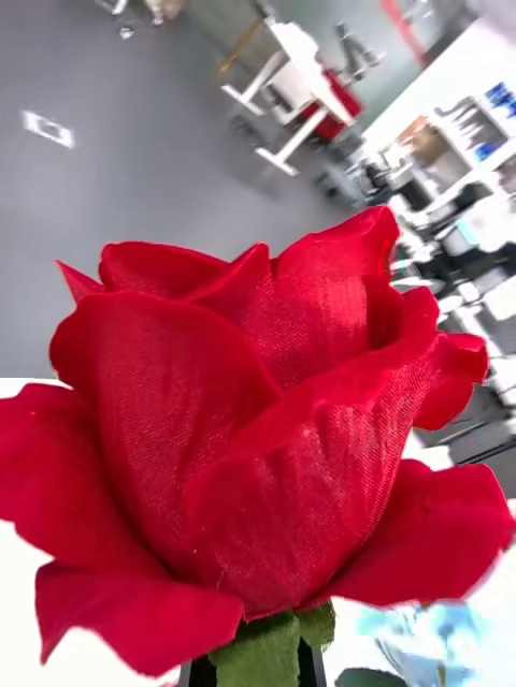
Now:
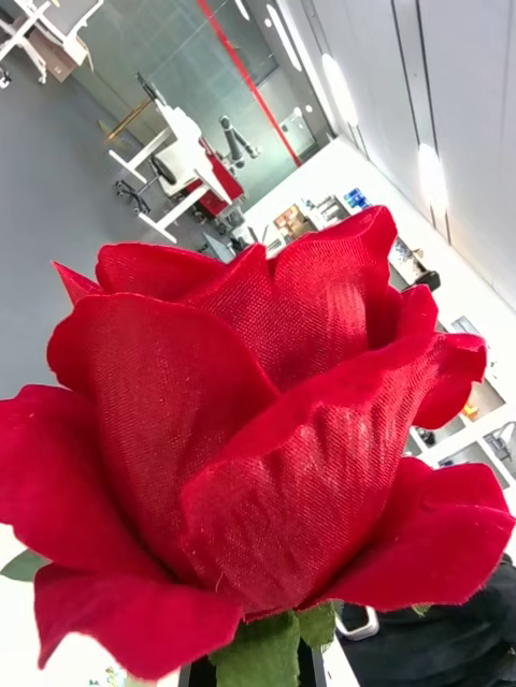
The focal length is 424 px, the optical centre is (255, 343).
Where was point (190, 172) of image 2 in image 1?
[306, 95]
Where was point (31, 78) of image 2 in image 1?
[147, 22]
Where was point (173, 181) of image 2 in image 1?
[291, 108]
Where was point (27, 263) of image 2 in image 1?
[165, 211]
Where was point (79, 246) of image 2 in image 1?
[206, 189]
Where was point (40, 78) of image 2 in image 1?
[154, 20]
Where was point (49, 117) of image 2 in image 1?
[166, 60]
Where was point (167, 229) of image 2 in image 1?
[285, 161]
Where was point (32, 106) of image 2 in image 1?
[151, 52]
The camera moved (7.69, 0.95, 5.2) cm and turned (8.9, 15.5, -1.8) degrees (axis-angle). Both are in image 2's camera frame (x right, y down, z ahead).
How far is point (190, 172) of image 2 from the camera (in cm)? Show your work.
Same point in image 1: (306, 95)
Lens distortion: small
With the camera's turn undone = (306, 95) rotated by (-8.9, -15.5, 1.8) degrees = (197, 176)
Shift in x = 197 - 190 = 7 px, too small to triangulate
Depth ~ 429.0 cm
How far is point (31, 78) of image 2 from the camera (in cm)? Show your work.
Same point in image 1: (147, 22)
Lens distortion: too large to triangulate
Depth ~ 375.8 cm
